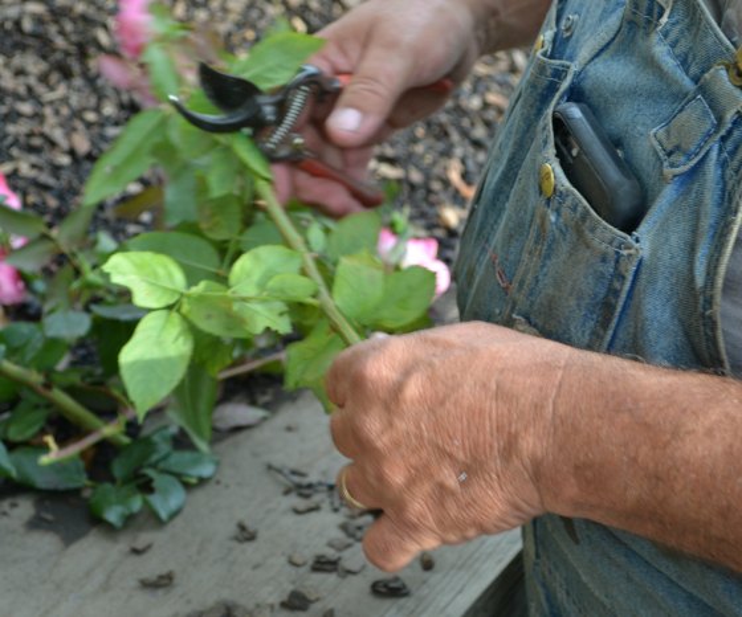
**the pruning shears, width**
0.07 metres

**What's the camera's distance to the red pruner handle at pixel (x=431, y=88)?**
1.36 metres

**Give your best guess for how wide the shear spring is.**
0.01 metres

